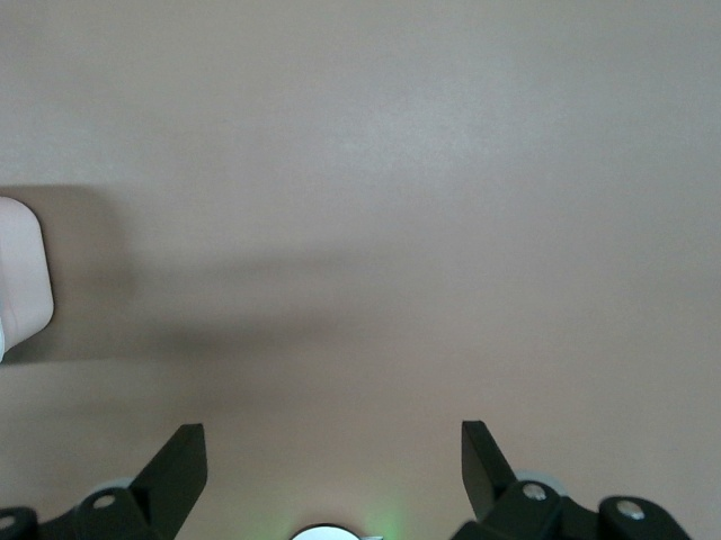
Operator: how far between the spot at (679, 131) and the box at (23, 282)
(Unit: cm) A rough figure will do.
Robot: Roughly 89 centimetres.
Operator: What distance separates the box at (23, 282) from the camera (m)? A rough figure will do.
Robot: The box at (23, 282) sits about 0.54 metres away.
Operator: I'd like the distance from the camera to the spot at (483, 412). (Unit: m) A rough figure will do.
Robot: Maybe 0.67 metres.
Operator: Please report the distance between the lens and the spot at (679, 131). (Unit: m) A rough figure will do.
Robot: That's 0.60 metres.
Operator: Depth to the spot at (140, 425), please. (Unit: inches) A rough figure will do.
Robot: I'd estimate 26 inches.
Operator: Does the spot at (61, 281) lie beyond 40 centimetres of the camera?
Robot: Yes.
